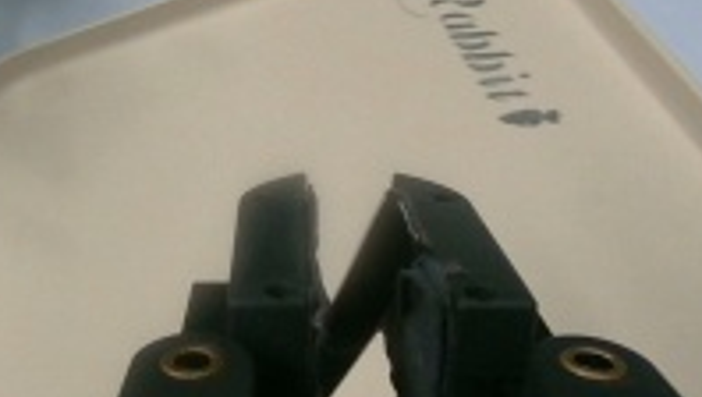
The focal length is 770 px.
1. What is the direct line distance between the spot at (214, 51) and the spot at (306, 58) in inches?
1.7 inches.
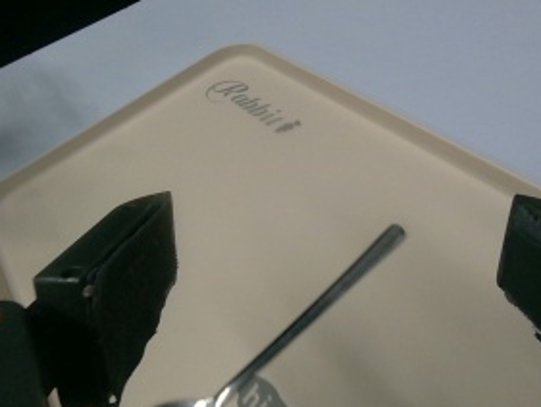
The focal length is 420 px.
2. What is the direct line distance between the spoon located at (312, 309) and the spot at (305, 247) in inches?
1.5 inches.
